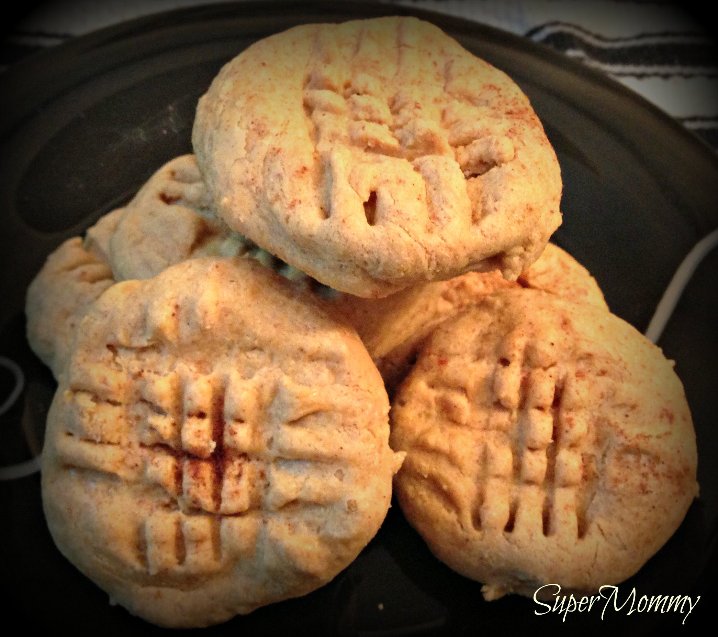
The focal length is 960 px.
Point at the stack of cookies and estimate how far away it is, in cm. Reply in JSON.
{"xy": [343, 320], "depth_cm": 17.1}
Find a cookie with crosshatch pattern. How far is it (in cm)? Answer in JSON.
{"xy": [214, 444], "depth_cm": 16.2}
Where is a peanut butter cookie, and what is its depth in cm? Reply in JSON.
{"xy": [379, 155], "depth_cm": 16.2}
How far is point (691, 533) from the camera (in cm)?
18.0
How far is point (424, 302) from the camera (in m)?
0.188
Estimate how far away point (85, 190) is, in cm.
21.7
